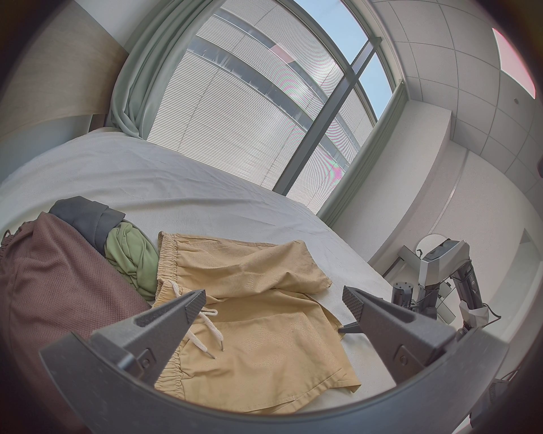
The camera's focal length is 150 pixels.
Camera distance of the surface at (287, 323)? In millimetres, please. 251 millimetres
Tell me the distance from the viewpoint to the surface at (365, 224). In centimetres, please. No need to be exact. 182 centimetres
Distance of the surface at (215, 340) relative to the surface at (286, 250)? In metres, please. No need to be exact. 0.33 metres
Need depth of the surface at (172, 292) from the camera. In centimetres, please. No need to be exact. 16 centimetres
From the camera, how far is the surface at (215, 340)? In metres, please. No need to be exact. 0.16 metres
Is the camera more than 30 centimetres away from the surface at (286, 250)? Yes
